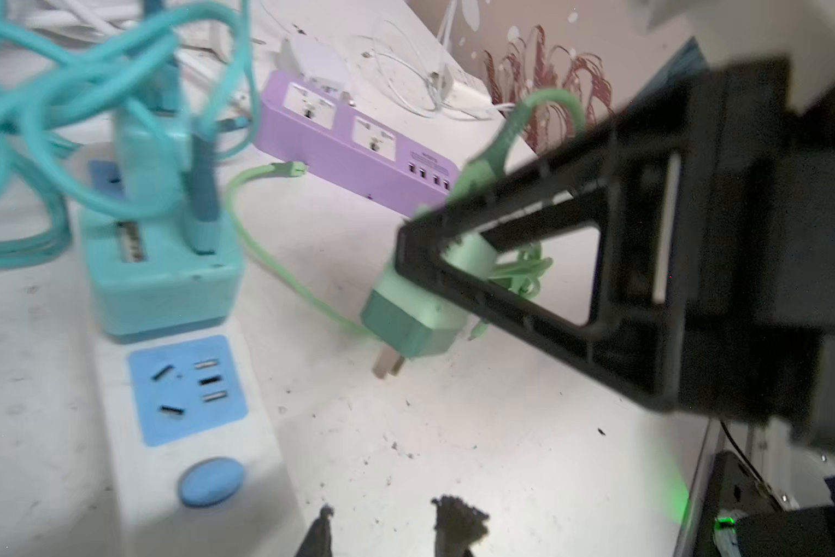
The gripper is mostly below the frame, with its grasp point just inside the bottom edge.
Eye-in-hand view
* **jaw tips to the blue button forward along the approach axis (inches):** 1
